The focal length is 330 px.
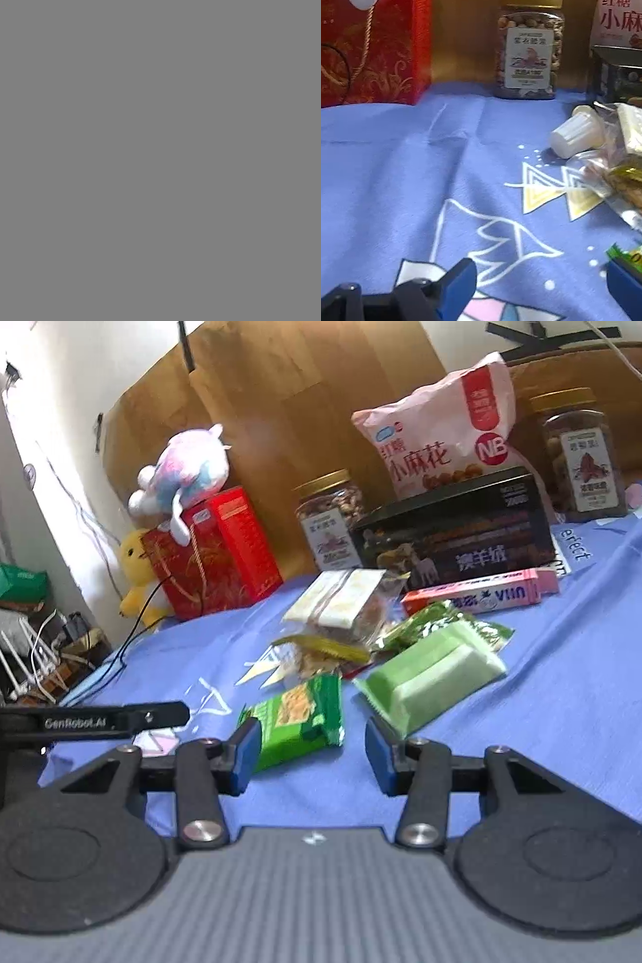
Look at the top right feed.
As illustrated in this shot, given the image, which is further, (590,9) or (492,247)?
(590,9)

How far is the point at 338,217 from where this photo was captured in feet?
0.793

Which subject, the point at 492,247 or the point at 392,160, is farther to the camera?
the point at 392,160

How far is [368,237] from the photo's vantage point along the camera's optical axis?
22.3 centimetres

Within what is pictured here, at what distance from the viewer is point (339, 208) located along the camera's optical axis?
0.824 ft

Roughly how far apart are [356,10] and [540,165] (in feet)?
1.039

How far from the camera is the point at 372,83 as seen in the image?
17.34 inches

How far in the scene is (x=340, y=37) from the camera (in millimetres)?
403

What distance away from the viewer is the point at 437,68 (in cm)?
54.0

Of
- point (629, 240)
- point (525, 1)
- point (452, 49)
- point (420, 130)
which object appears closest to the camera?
point (629, 240)

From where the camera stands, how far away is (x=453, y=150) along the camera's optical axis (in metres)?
0.320

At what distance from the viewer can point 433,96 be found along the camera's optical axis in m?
0.470

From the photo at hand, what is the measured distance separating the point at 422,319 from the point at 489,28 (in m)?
0.508

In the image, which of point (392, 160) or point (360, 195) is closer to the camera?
point (360, 195)

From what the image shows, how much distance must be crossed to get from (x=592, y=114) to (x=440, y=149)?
0.500 feet

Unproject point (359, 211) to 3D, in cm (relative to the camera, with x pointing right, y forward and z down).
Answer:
(-9.7, 24.6, 3.8)

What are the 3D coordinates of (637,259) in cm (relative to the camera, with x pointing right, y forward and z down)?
(9.7, 18.2, 6.2)

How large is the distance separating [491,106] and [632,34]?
9.45 inches

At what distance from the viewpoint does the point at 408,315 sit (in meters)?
0.078

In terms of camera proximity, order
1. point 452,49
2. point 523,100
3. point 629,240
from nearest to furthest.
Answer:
1. point 629,240
2. point 523,100
3. point 452,49

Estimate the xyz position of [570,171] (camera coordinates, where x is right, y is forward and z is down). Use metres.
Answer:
(0.081, 0.293, 0.009)

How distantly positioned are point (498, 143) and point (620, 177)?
133 mm

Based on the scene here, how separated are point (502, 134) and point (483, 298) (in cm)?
20.6
